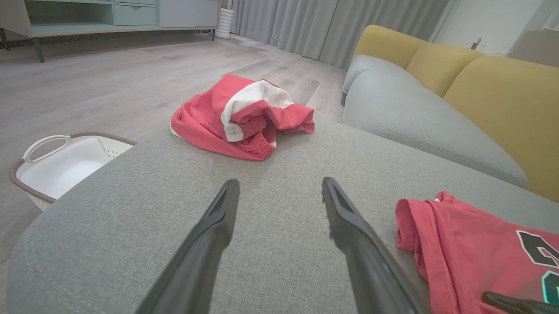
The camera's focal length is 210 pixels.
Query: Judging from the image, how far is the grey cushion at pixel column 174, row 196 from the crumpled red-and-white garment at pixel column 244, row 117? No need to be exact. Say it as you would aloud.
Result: eleven centimetres
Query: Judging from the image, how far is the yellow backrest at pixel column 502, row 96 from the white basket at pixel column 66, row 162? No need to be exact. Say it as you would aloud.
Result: one hundred sixty-seven centimetres
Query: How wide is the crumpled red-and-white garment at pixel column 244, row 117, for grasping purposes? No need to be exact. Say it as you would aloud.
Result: ten centimetres
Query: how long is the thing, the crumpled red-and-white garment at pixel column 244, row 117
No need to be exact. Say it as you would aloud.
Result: twenty-two centimetres
